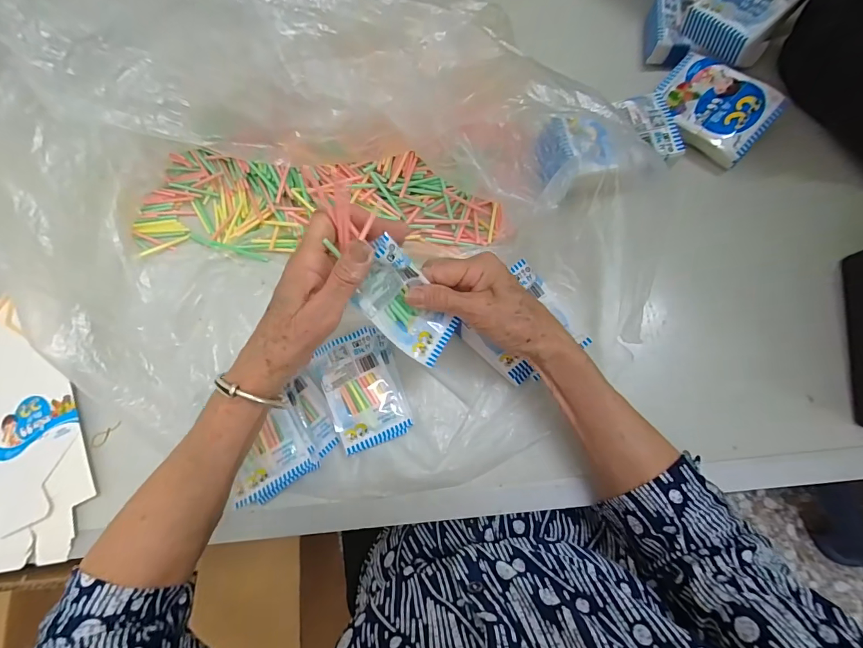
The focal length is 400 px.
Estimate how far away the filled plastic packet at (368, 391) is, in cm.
38.3
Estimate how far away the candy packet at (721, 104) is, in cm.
38.8
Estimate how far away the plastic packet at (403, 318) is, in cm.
30.9
